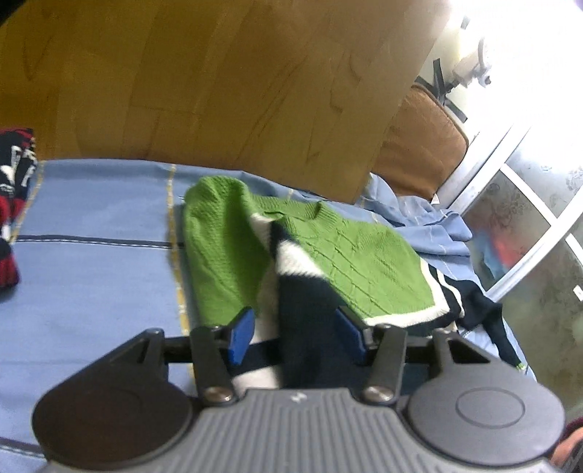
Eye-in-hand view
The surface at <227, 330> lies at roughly 0.10 metres from the camera.
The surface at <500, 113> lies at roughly 0.48 metres from the camera.
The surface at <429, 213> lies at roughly 0.55 metres from the camera.
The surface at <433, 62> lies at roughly 0.32 metres from the camera.
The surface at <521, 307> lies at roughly 0.47 metres from the camera.
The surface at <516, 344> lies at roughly 0.40 metres from the camera.
